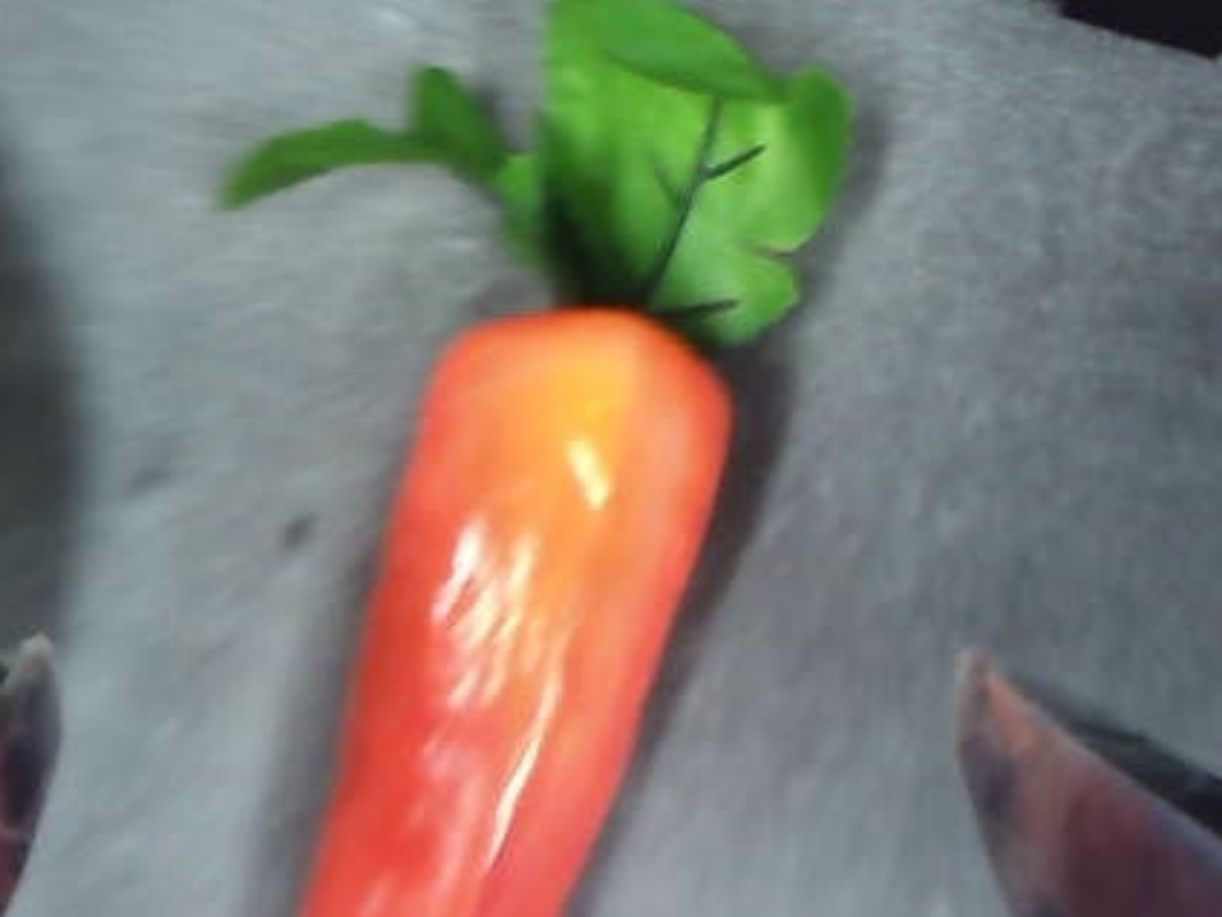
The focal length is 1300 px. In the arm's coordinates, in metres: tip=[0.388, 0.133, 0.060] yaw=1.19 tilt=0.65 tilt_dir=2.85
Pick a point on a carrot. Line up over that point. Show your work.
Carrot: pixel (508, 583)
Where the gripper would land: (522, 700)
Error right in the image: about -0.002 m
Error up in the image: about 0.013 m
Image right, in the arm's axes = (cos(yaw), sin(yaw)) = (cos(1.19), sin(1.19)) = (0.372, 0.928)
Image up, in the arm's axes = (-sin(yaw), cos(yaw)) = (-0.928, 0.372)
Move = error right * image right + error up * image up = -0.002 * (0.372, 0.928) + 0.013 * (-0.928, 0.372) = (-0.013, 0.003) m
New position = tip + move = (0.388, 0.133) + (-0.013, 0.003) = (0.375, 0.136) m
Length of the move = sqrt((-0.013)^2 + 0.003^2) = 0.013 m
Lined up before moving (within 0.02 m)? 0.013 < 0.02, so yes
